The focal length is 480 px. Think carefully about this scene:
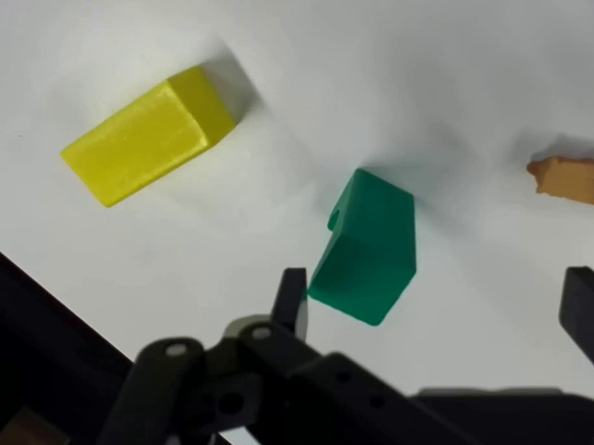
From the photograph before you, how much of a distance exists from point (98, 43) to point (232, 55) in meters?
0.057

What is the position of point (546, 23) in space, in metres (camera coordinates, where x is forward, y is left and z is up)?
(0.166, -0.091, 0.073)

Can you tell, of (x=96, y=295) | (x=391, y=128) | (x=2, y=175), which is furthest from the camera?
(x=96, y=295)

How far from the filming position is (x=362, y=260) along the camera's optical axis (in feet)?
0.532

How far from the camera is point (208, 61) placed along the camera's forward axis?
20.1 centimetres

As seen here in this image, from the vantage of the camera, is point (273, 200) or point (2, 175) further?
point (2, 175)

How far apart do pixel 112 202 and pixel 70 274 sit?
0.284 feet

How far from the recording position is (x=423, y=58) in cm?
18.2

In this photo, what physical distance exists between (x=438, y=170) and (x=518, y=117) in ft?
0.126

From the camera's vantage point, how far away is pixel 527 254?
0.213m

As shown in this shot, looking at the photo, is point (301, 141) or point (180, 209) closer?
point (301, 141)

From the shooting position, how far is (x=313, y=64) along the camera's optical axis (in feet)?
0.632

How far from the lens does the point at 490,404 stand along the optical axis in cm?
8.9

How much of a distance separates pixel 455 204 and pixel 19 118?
7.98 inches

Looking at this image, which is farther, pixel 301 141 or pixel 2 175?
pixel 2 175

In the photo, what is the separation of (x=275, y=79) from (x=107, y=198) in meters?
0.085

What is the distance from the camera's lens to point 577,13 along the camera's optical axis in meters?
0.163

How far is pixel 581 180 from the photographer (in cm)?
17.7

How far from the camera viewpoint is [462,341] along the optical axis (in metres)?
0.246

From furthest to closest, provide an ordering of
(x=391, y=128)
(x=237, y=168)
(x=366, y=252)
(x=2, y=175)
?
(x=2, y=175)
(x=237, y=168)
(x=391, y=128)
(x=366, y=252)

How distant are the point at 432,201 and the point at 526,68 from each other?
6.7 centimetres

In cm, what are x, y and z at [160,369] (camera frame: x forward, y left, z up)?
(10.3, 2.8, -3.1)

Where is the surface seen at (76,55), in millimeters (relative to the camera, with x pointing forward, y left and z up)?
(212, 92, 71)
